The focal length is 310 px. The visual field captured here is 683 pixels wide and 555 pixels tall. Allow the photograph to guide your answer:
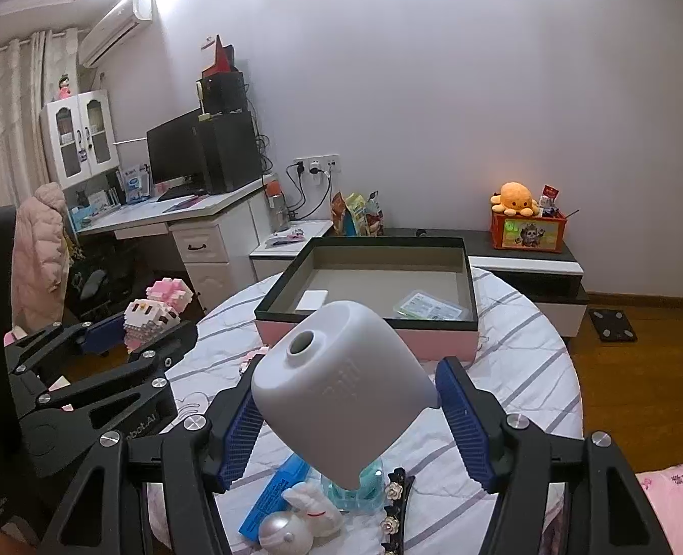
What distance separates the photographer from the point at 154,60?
141.9cm

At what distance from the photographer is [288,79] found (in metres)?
1.311

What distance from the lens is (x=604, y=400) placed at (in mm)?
842

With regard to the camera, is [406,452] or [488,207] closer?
[406,452]

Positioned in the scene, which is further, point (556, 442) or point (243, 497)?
point (243, 497)

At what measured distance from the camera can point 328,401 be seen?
7.8cm

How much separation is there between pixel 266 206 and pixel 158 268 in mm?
1481

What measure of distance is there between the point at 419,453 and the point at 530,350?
0.648 ft

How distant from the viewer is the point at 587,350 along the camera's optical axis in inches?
42.81

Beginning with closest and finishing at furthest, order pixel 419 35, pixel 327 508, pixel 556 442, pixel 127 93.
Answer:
pixel 556 442 → pixel 327 508 → pixel 419 35 → pixel 127 93

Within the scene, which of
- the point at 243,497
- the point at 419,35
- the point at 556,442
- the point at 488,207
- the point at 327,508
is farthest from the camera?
the point at 488,207

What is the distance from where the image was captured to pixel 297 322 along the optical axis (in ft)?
1.255

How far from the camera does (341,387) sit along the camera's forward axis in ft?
0.257

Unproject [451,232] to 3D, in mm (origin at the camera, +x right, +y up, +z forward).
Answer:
(519, 213, 1407)

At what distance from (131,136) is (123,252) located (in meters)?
0.877

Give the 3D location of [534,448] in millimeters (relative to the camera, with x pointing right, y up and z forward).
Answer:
(46, -41, 56)

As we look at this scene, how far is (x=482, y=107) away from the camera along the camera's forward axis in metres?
1.124

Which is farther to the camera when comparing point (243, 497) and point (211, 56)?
point (211, 56)

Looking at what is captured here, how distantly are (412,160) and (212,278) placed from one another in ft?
3.527

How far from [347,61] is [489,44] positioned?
0.654 meters

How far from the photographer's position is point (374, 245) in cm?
55.8

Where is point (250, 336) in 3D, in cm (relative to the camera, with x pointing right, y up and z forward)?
(-13.4, -8.7, 44.3)

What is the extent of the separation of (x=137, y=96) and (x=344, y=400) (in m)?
2.487
